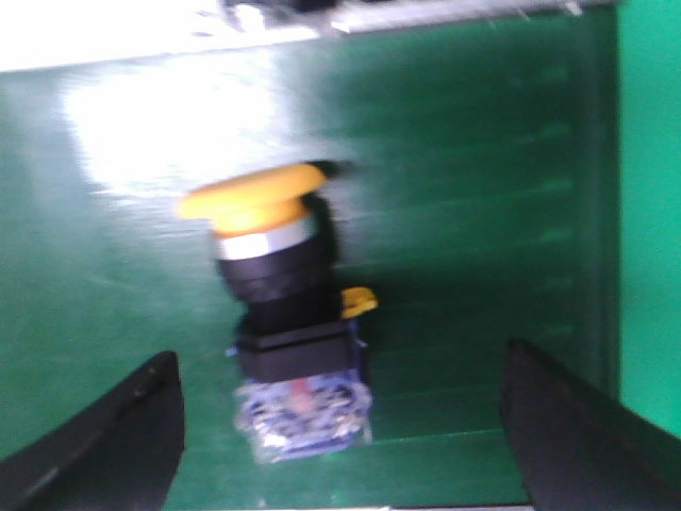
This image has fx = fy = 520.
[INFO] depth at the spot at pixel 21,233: 16.5 centimeters
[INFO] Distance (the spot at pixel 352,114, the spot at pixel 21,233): 11.0 centimeters
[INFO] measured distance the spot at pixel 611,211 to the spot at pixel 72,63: 16.7 centimeters
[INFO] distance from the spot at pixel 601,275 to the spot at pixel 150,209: 14.2 centimeters
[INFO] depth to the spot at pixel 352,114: 15.4 centimeters
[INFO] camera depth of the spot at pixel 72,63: 15.5 centimeters
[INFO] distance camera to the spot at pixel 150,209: 16.2 centimeters
